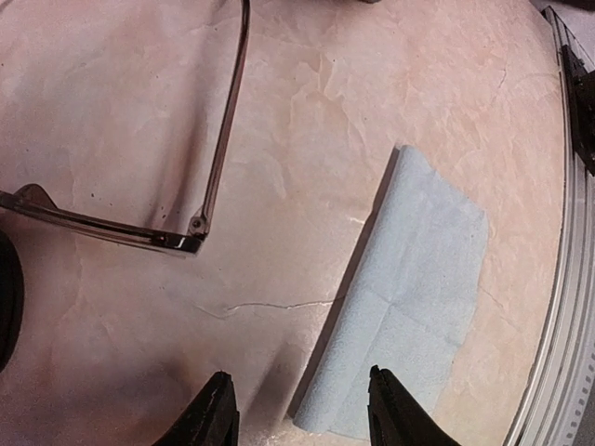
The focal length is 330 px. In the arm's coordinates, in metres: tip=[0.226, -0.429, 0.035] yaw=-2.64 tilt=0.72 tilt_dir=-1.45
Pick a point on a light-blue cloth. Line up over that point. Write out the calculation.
Light-blue cloth: pixel (403, 321)
Spot straight below the gripper: (279, 367)
Error right in the image ~ 0.059 m
Error up in the image ~ 0.014 m
Image right, in the arm's axes = (cos(yaw), sin(yaw)) = (cos(-2.64), sin(-2.64)) = (-0.877, -0.481)
Image up, in the arm's axes = (-sin(yaw), cos(yaw)) = (0.481, -0.877)
Move = error right * image right + error up * image up = 0.059 * (-0.877, -0.481) + 0.014 * (0.481, -0.877) = (-0.045, -0.041) m
Goal = tip + move = (0.226, -0.429) + (-0.045, -0.041) = (0.181, -0.470) m
Distance to move = sqrt((-0.045)**2 + (-0.041)**2) = 0.061 m
Lined up before the move (within 0.02 m)? 0.061 >= 0.02, so no
